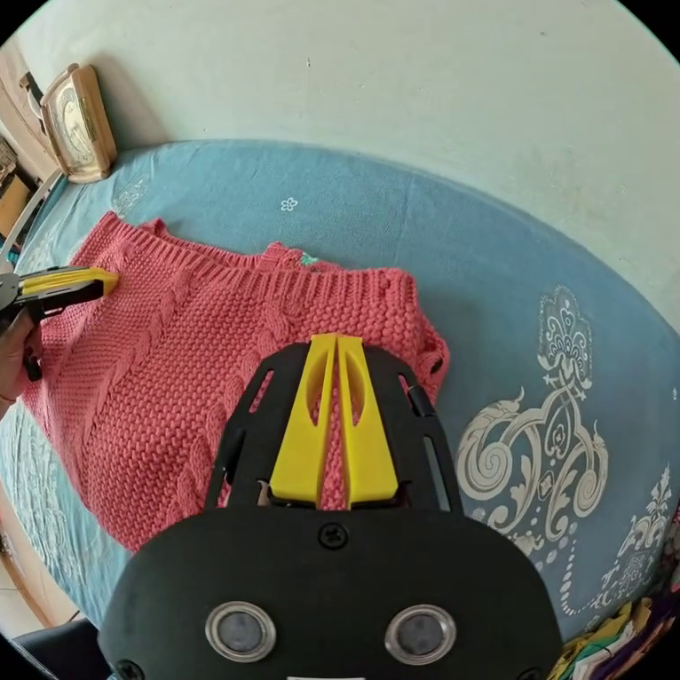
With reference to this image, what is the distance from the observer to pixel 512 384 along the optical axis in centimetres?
23.4

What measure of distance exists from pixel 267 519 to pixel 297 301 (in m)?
0.198

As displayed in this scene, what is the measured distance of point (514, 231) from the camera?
0.291 m

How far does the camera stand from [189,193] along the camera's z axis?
1.098 ft

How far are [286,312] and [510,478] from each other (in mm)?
291

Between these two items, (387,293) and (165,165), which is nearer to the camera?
(387,293)

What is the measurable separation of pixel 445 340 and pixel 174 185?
51.5cm

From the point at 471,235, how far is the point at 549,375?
201 millimetres

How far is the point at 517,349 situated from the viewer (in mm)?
245

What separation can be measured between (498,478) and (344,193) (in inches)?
15.48

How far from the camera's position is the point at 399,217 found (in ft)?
0.962

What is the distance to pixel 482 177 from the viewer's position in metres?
0.307

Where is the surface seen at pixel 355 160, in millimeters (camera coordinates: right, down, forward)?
(25, -279, 328)

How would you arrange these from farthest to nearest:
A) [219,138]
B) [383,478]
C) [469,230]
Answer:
[219,138] > [469,230] > [383,478]

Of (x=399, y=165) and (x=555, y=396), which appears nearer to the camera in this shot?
(x=555, y=396)

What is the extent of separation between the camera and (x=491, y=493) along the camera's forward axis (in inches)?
7.98

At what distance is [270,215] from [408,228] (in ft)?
0.600

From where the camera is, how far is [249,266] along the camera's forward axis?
0.278 metres

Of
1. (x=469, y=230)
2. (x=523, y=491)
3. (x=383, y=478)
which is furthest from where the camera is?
(x=469, y=230)

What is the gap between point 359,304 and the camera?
0.708 ft

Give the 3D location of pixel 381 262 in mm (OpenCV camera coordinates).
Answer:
(47, -89, 276)

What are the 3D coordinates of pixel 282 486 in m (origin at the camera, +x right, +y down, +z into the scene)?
(-0.015, 0.039, 0.059)
